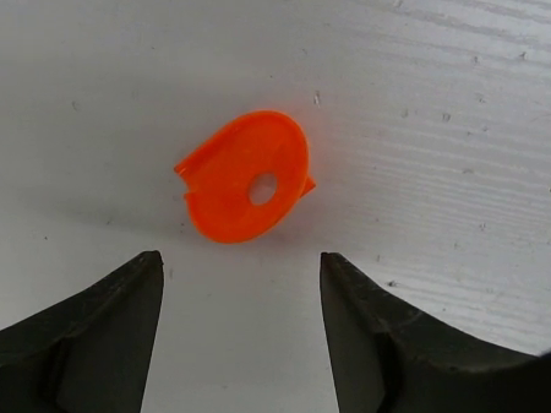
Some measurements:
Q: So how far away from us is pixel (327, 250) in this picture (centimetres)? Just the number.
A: 18.0
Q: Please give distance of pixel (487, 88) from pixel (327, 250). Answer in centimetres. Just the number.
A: 7.7
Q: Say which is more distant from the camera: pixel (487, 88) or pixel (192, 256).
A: pixel (192, 256)
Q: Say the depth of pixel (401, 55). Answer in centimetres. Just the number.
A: 16.0
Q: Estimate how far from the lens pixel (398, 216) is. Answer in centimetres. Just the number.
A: 17.4
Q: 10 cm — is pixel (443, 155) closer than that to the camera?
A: nope
